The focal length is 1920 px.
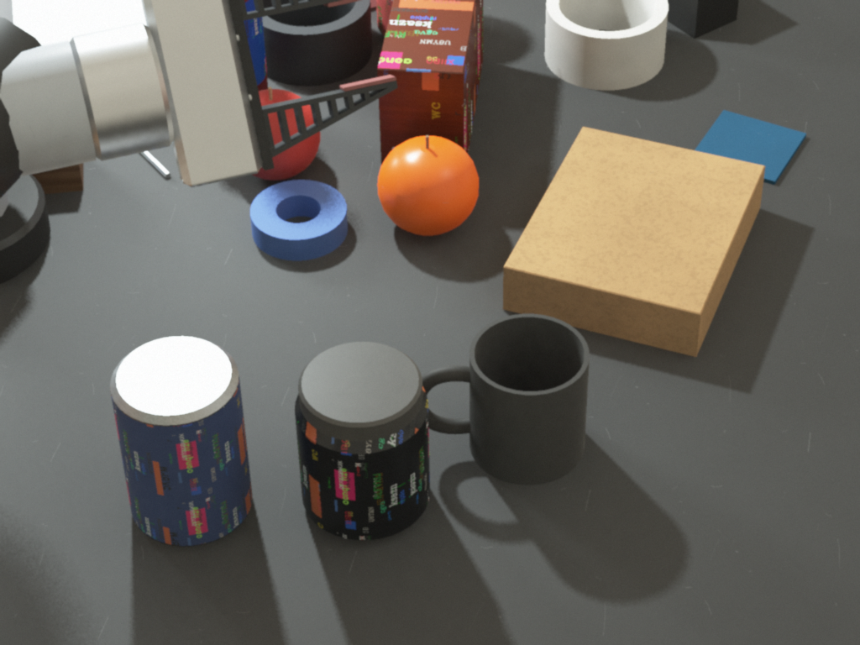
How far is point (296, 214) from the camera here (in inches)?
54.65

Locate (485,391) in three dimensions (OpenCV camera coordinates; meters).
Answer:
(0.033, 0.041, 1.151)

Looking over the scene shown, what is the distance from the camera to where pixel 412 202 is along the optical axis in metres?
1.329

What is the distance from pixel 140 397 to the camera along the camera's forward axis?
109.2 centimetres

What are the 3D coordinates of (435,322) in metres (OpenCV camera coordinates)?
(0.004, 0.000, 1.301)

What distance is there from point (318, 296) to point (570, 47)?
0.315m

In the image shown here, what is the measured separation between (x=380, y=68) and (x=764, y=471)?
1.312 feet

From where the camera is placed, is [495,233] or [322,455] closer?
[322,455]

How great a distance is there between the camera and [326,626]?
43.56 inches

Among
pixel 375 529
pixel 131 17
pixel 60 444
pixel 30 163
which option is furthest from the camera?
pixel 131 17

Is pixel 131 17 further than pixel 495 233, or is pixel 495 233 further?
pixel 131 17

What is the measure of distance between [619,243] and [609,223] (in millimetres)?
22

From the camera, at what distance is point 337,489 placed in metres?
1.122

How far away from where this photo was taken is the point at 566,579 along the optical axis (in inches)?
44.49

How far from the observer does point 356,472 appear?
1.109 m

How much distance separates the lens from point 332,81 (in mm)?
1512

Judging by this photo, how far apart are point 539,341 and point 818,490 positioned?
19.4 centimetres

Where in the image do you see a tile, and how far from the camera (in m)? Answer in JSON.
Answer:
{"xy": [752, 143], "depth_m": 1.441}
